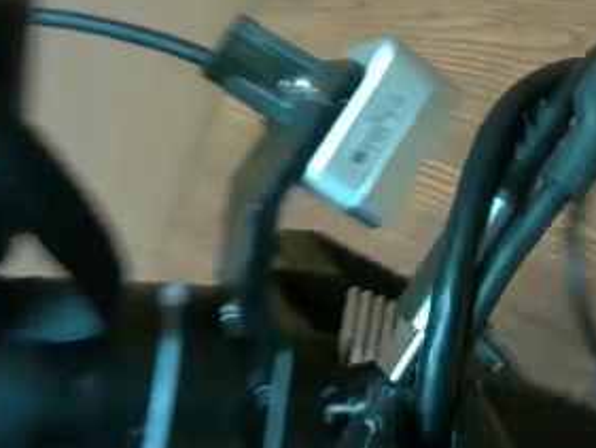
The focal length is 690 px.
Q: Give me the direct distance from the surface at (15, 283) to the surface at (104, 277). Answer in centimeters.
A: About 2 cm.
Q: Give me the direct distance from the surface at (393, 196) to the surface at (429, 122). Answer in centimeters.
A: About 2 cm.
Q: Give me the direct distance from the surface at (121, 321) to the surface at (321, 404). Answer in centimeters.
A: About 5 cm.
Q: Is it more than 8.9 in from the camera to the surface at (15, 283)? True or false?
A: False.
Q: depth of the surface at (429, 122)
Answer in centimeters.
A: About 17 cm.
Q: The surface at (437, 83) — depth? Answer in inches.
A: About 7 in.
